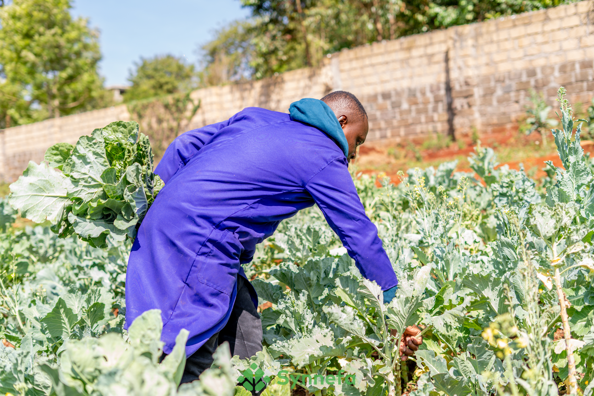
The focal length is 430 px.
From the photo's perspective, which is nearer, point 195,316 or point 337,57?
point 195,316

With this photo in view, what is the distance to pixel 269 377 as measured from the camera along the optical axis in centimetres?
193

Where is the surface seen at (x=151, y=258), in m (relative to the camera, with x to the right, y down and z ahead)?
(-0.60, 0.25, 1.76)

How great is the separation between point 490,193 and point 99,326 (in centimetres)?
321

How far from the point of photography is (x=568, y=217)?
172 centimetres

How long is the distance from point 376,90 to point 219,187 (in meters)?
9.34

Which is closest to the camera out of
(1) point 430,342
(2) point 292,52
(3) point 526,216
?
(1) point 430,342

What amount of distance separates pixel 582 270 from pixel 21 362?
2205mm

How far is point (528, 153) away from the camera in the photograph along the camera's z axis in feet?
25.6

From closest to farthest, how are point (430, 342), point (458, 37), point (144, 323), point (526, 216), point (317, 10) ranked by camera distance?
point (144, 323) → point (430, 342) → point (526, 216) → point (458, 37) → point (317, 10)

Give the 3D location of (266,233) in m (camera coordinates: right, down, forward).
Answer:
(-0.14, 0.16, 1.91)

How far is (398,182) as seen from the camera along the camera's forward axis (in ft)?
22.6

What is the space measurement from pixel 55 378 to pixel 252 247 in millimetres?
952

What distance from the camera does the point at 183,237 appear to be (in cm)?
169

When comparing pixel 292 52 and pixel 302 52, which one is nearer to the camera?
pixel 292 52

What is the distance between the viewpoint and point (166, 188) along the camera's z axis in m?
1.82

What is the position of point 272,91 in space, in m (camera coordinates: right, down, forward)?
(-0.70, -3.01, 12.00)

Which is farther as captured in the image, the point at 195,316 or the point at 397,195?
the point at 397,195

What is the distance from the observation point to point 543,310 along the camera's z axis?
180cm

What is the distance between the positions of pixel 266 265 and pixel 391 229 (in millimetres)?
1165

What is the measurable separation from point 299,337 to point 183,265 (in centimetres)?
72

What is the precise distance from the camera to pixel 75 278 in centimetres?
331

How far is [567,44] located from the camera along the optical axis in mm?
8219
